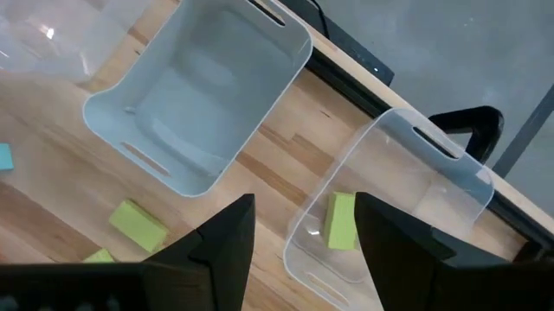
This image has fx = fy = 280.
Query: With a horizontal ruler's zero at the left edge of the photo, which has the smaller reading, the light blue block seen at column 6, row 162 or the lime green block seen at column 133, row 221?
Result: the light blue block
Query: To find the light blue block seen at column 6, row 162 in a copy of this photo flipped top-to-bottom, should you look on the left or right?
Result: left
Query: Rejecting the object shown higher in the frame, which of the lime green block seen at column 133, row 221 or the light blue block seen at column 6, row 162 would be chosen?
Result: the lime green block
